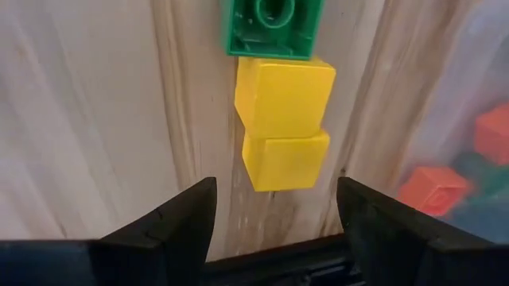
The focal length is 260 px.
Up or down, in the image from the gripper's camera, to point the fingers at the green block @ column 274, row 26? up
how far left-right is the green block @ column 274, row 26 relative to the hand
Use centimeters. 0.4 left
